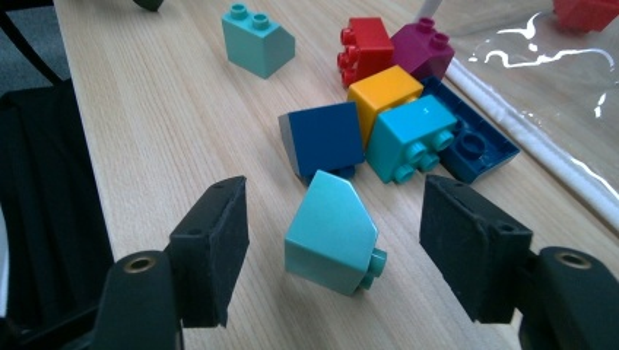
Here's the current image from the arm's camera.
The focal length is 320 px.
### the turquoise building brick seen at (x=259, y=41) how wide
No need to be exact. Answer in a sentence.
From the image, the width of the turquoise building brick seen at (x=259, y=41) is estimated at 4 centimeters.

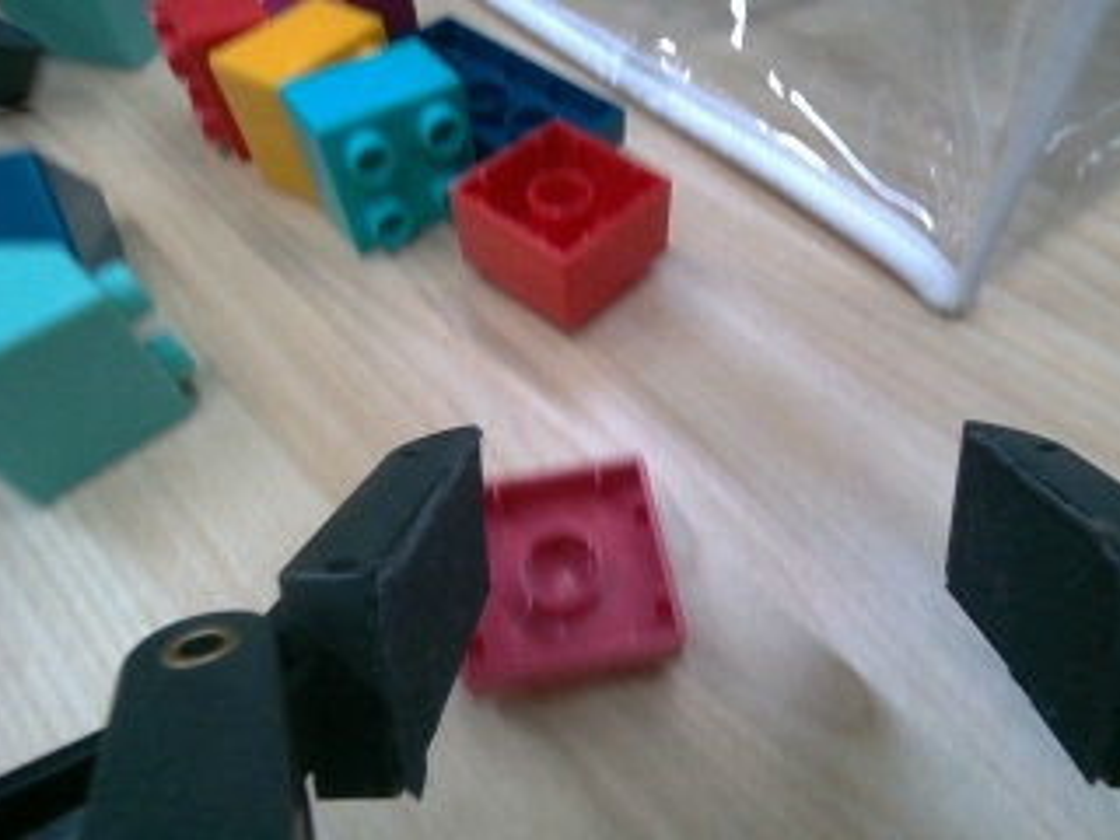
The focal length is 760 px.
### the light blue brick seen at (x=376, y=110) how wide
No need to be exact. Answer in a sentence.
From the image, the width of the light blue brick seen at (x=376, y=110) is estimated at 3 centimeters.

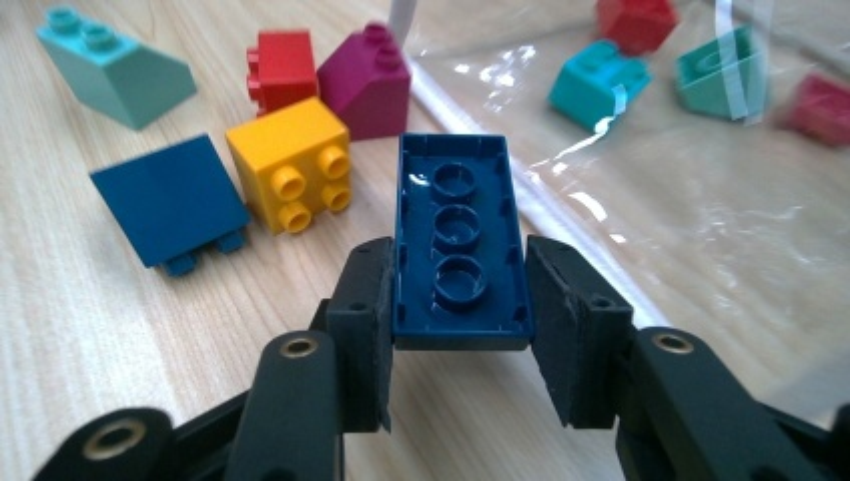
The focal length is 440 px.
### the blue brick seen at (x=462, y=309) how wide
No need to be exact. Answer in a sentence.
From the image, the width of the blue brick seen at (x=462, y=309) is estimated at 3 centimeters.

